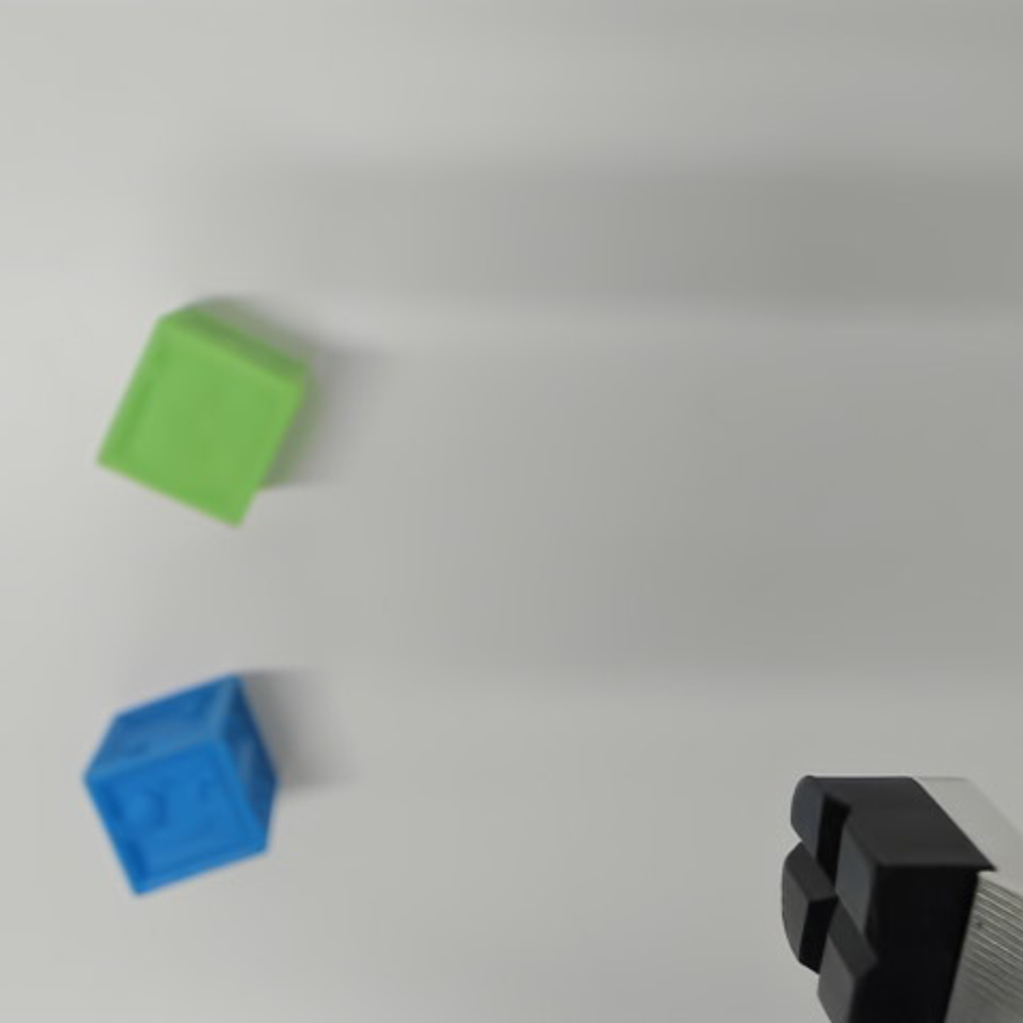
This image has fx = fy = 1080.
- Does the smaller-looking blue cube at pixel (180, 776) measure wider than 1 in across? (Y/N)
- Y
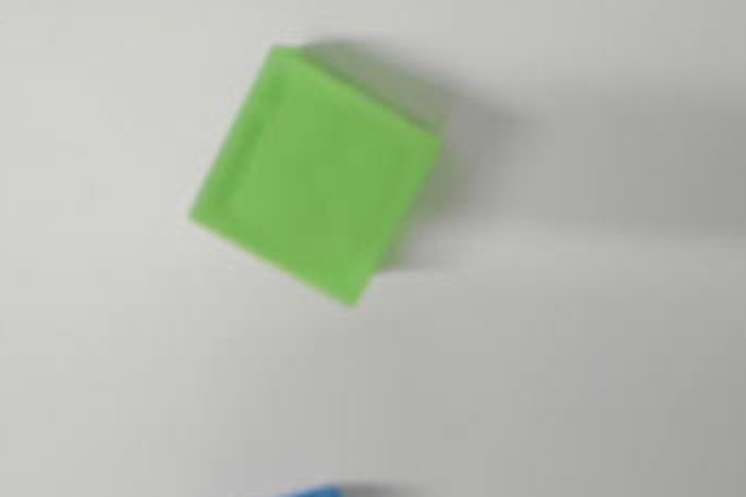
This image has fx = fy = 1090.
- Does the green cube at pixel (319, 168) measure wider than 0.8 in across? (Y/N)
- Y
